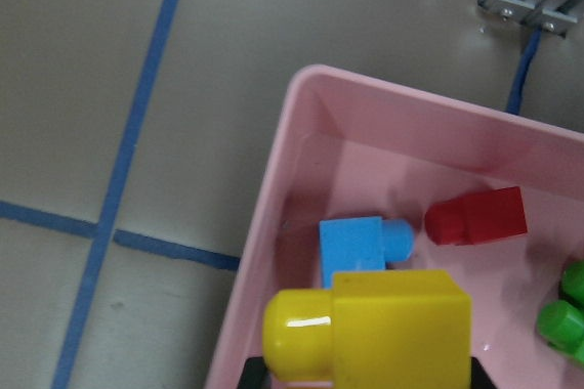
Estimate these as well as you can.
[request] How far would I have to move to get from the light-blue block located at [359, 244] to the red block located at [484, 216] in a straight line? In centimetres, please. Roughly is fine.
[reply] 8 cm
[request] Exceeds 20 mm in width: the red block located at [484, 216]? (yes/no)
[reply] Yes
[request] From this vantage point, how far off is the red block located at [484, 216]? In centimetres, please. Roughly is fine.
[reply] 30 cm
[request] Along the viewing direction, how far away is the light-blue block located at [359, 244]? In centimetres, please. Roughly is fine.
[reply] 29 cm
